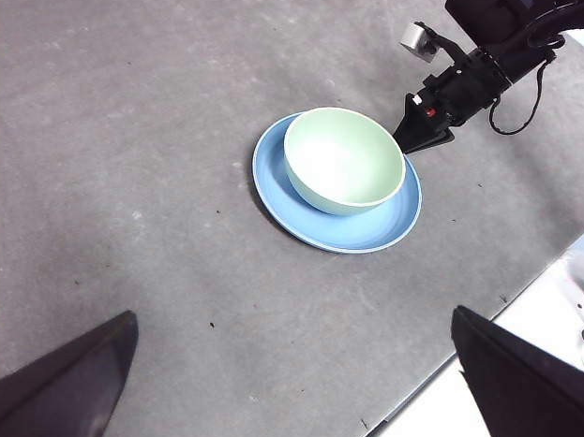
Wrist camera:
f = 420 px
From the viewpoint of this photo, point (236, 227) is 0.445 m away.
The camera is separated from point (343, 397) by 0.378 m.
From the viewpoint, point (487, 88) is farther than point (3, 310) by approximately 0.084 m.
